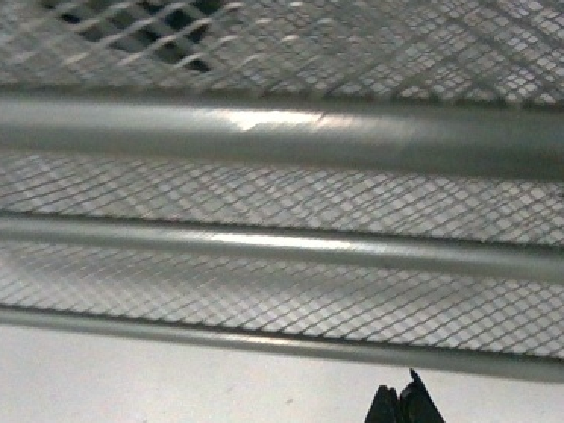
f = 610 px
Which is nearer to us in this shot, the spot at column 513, row 173 or the spot at column 220, row 410?
=> The spot at column 513, row 173.
Which is nearer to us in this shot, the spot at column 481, row 150 or the spot at column 272, row 234?
=> The spot at column 481, row 150.
Which is nearer to us in this shot, the spot at column 526, row 260 or the spot at column 138, row 373?
=> The spot at column 526, row 260.
How much is the distance from the spot at column 220, row 410 to the spot at column 526, row 260?
=> 13.9 centimetres.
